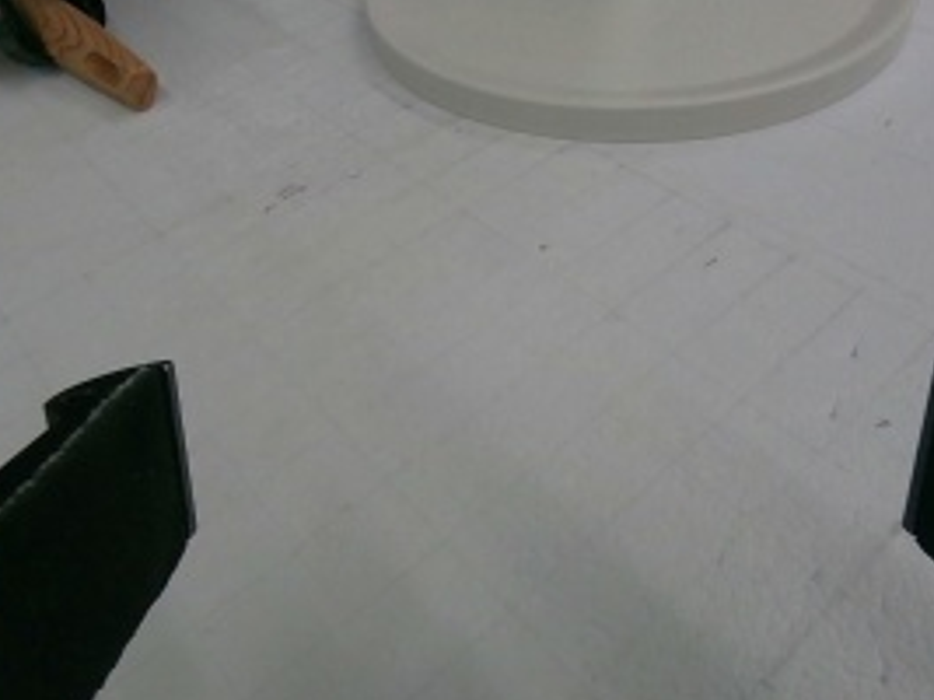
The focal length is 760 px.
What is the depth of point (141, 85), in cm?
27.9
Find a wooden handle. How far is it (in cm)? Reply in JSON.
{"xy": [85, 50], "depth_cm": 28.3}
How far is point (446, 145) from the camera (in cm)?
24.7
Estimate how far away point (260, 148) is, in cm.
25.6
